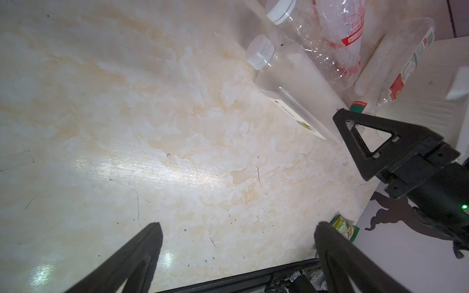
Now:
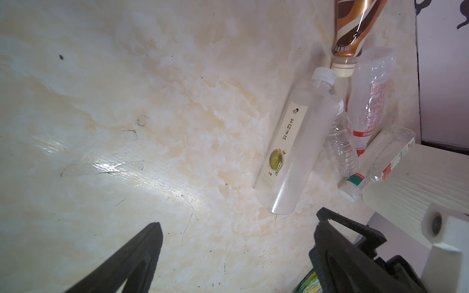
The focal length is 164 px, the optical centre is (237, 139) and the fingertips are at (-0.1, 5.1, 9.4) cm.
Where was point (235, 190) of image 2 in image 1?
[185, 158]
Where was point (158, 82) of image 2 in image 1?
out of view
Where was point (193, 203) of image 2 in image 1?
[132, 184]
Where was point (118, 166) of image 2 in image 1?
out of view
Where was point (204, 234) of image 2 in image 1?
[167, 214]
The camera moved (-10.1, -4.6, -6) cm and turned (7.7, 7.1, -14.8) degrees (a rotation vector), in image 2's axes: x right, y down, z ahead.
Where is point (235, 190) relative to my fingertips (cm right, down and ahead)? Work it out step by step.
Match in image 1: (185, 158)
Lens distortion: small
With the camera's turn undone = (185, 158) rotated by (-7.7, -7.1, 14.8) degrees = (154, 164)
Parallax in x = 154 - 235 = -81 px
Pixels from centre = 154 - 237 = -83 px
Depth = (focal length · move right - pixels from centre · move ahead) / parallax = (164 · (-10.1) - (-83) · (-6)) / (-81) = (-1656.4 - 498) / (-81) = -2154.4 / (-81) = 26.6 cm
Right of the camera ≈ -0.3 cm
Down from the camera ≈ 7.7 cm
From the fingertips = (right, down, depth) - fingertips = (-0.3, 7.7, 26.6) - (-0.1, 5.1, 9.4) = (-0.2, 2.6, 17.2) cm
Between the fingers? no
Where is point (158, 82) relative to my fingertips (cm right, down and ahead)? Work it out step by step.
Match in image 1: out of view, so can't triangulate
Depth ≈ 16.9 cm
Right of the camera ≈ -8.1 cm
Down from the camera ≈ -5.5 cm
From the fingertips = (right, down, depth) - fingertips = (-8.1, -5.5, 16.9) - (-0.1, 5.1, 9.4) = (-8.0, -10.6, 7.5) cm
Between the fingers? no
